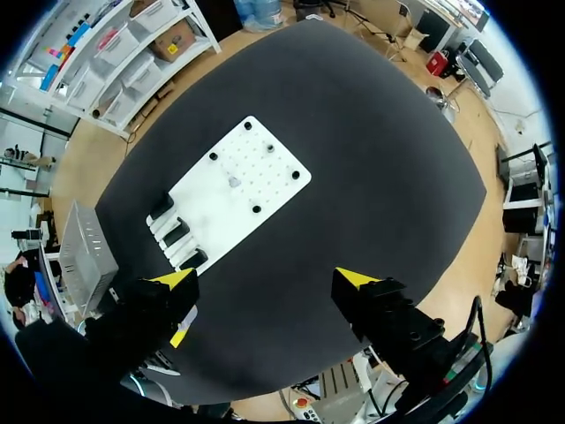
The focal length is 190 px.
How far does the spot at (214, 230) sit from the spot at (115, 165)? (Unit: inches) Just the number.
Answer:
69.1
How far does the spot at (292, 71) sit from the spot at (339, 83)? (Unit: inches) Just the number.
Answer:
3.8
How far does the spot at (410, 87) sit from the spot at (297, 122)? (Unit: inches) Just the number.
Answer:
12.0
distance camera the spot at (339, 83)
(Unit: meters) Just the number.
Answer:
0.294
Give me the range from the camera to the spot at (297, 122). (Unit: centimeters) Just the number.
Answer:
29.9
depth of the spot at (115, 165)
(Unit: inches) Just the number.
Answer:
50.5
